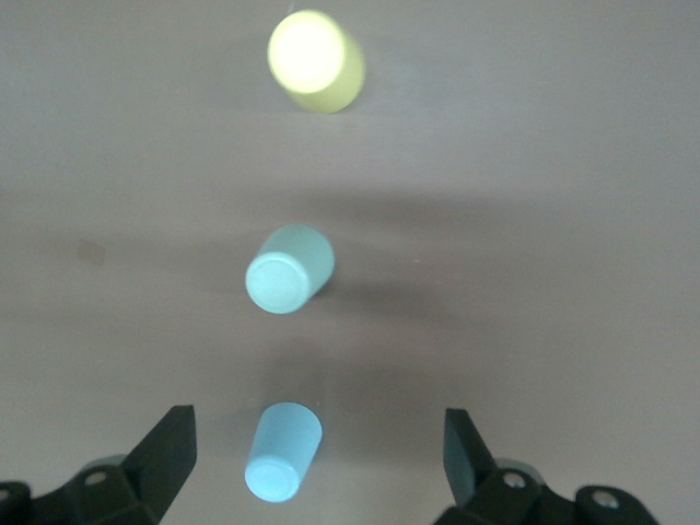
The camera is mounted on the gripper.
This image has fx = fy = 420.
Q: What translation, sideways and vertical only, points the jaws at the light blue tumbler @ [288, 434]? A rough figure will do. Reply in plain English.
A: Along its own axes, the gripper should go toward the light blue tumbler @ [288, 434] by 6 cm left and 16 cm down.
Q: How close are the fingertips to the yellow cup, distance-wise? A rough figure will do. Reply in plain English.
A: The distance separating the yellow cup from the fingertips is 26 cm.
Q: What's the camera's distance to the light blue tumbler @ [288, 434]? A rough figure will do. Reply in plain English.
A: The distance from the camera to the light blue tumbler @ [288, 434] is 45 cm.
